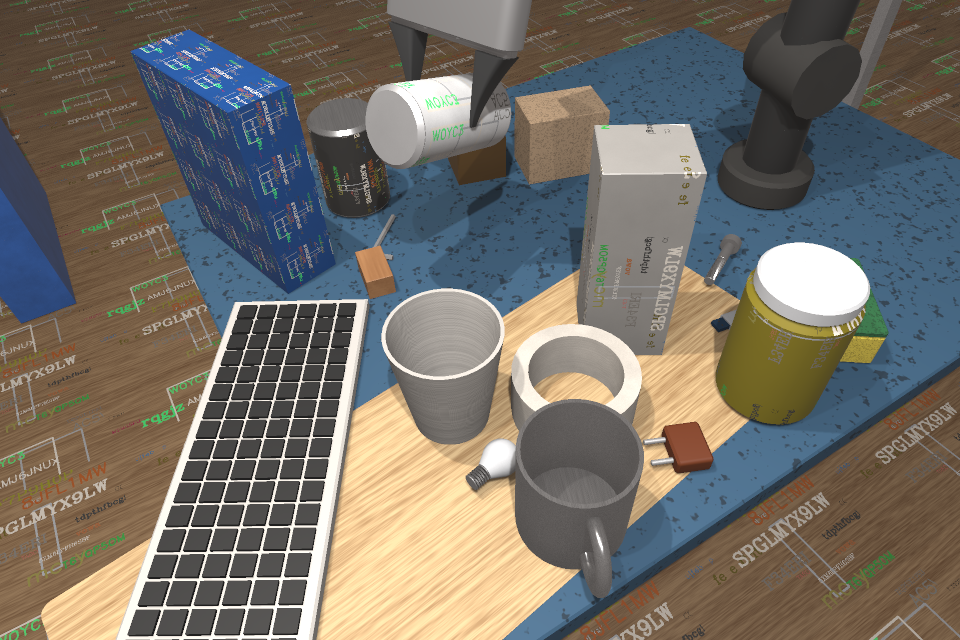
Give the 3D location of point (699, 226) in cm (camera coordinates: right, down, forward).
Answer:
(23.7, -10.1, 73.2)

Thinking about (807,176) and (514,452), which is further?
(807,176)

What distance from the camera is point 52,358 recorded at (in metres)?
1.482

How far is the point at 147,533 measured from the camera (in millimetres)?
1191

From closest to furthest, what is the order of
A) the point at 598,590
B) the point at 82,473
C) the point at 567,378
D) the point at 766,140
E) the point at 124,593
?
the point at 598,590
the point at 124,593
the point at 567,378
the point at 766,140
the point at 82,473

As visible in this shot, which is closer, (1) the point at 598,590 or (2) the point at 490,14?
(1) the point at 598,590

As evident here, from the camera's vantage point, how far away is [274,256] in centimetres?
64.5

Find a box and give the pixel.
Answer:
(557, 132)

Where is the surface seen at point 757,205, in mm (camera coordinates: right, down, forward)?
(304, -126, 742)

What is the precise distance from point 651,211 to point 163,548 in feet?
1.393

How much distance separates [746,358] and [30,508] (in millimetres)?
1286

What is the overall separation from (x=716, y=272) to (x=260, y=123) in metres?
0.441

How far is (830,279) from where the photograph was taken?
1.576 ft

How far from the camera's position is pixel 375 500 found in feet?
1.703

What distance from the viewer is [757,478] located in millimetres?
522

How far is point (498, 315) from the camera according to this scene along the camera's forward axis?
1.667 ft

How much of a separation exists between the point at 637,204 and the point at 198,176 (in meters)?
0.441

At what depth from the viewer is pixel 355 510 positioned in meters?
0.514

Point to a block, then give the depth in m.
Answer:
[375, 272], 0.663 m
